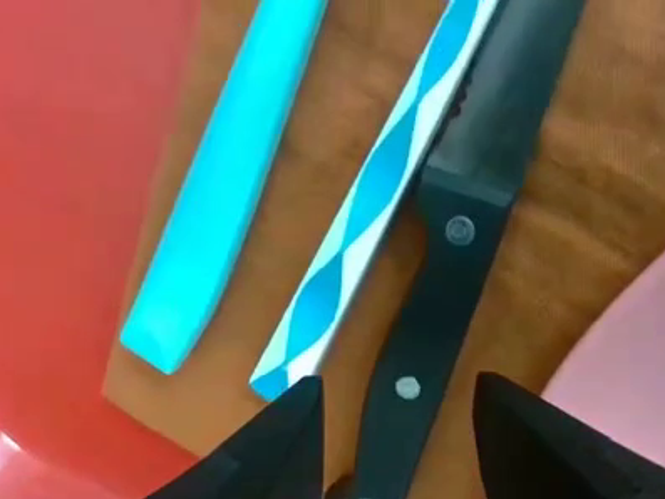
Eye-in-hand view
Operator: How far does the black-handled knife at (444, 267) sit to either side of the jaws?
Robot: right by 10 mm
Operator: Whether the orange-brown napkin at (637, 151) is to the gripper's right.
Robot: yep
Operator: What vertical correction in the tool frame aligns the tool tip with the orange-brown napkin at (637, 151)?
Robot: up by 47 mm
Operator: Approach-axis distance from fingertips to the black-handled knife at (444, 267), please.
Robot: around 14 mm
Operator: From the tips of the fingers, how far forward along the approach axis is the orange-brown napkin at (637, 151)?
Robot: around 6 mm
